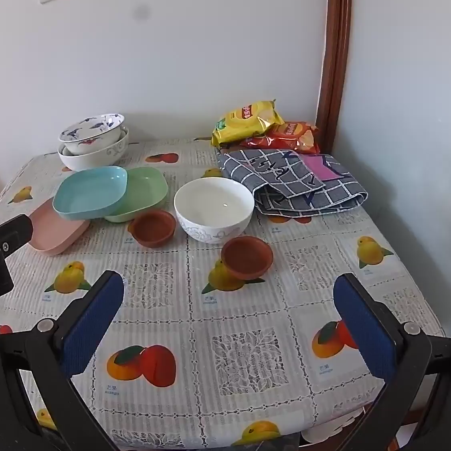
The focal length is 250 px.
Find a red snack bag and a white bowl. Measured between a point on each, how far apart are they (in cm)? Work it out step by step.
Red snack bag: pixel (292, 135), depth ≈ 58.3 cm
White bowl: pixel (214, 209), depth ≈ 41.6 cm
Difference in the image plane ≈ 25.4 cm
Depth difference = 58.3 - 41.6 = 16.7 cm
Total distance = √(difference in the image plane² + depth difference²) = √(25.4² + 16.7²) = 30.4 cm
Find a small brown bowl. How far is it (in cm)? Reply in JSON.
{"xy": [247, 258], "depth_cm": 34.2}
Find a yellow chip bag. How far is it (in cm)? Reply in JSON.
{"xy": [251, 120], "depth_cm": 57.7}
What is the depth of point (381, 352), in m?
0.062
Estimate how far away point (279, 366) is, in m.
0.235
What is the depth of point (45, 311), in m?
0.257
